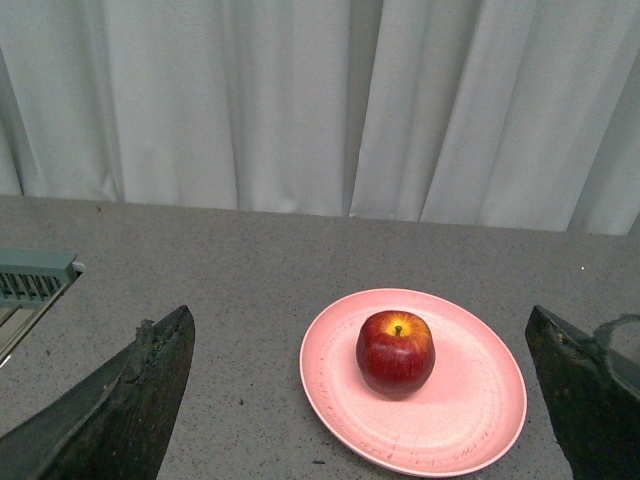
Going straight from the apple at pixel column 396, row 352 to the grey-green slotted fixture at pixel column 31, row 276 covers 52.3 cm.
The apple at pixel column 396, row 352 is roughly 7.2 cm across.
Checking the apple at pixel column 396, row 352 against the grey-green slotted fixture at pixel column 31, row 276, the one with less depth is the apple.
